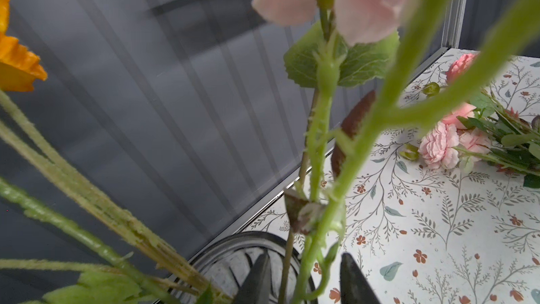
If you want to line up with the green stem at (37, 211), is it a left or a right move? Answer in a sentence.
From the hand's current position, the green stem at (37, 211) is to the left.
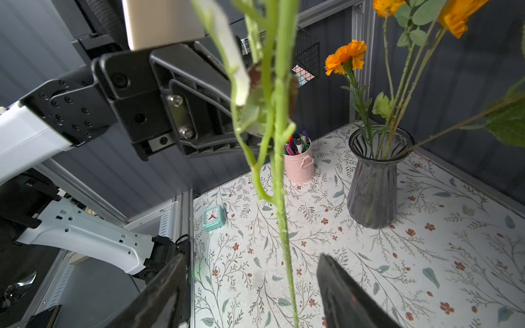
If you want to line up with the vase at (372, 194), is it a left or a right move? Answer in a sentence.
From the hand's current position, the vase is to the right.
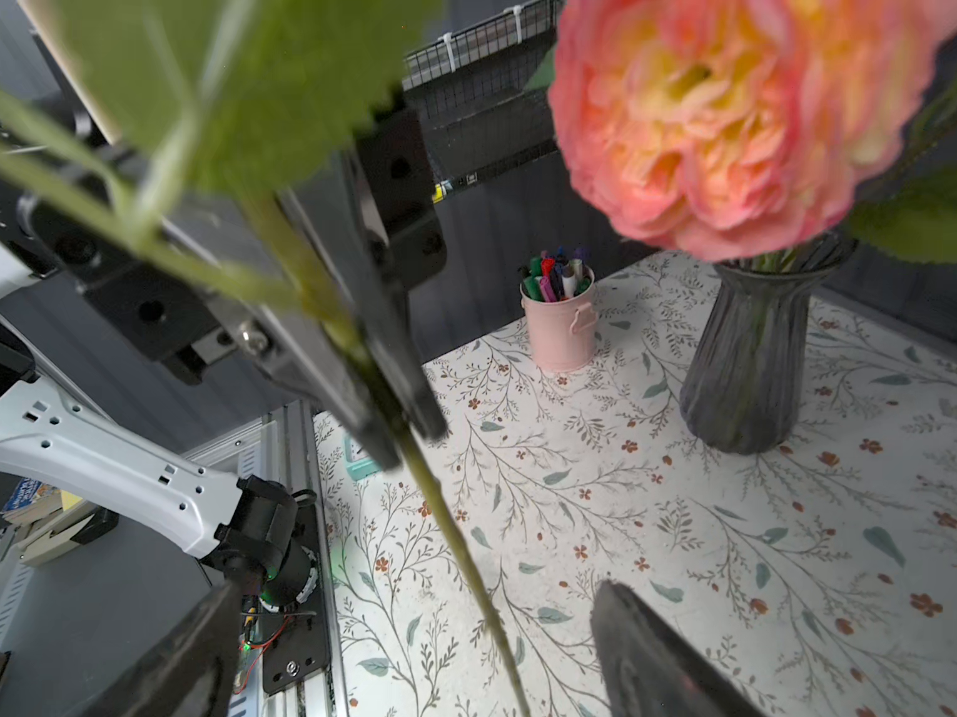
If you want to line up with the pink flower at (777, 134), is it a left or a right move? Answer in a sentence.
From the hand's current position, the pink flower at (777, 134) is to the right.
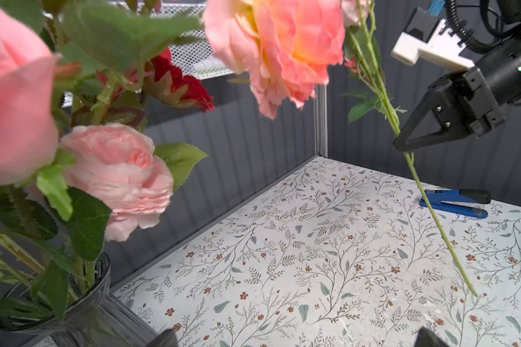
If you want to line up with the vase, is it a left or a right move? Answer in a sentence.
From the hand's current position, the vase is to the left.
